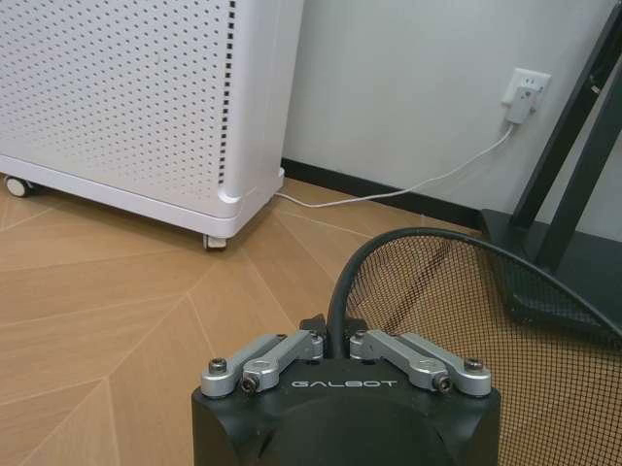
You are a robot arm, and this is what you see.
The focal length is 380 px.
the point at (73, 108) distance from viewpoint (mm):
683
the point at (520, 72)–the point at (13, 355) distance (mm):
1144
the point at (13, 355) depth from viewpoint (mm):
501
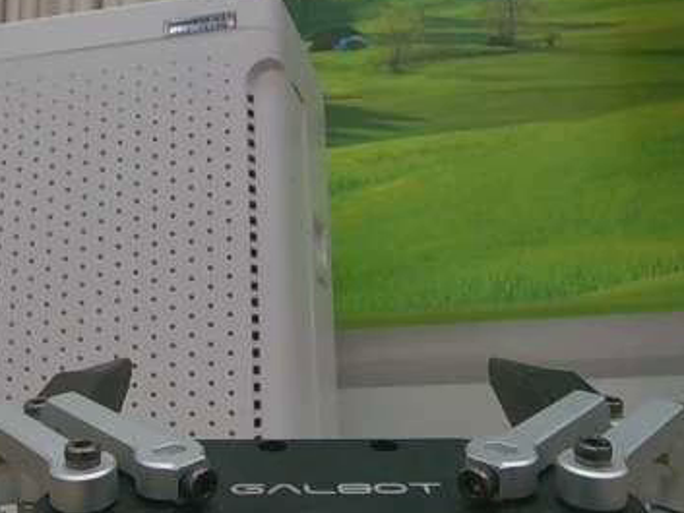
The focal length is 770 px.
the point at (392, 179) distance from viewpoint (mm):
1166
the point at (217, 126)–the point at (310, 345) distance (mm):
224
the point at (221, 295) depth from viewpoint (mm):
637
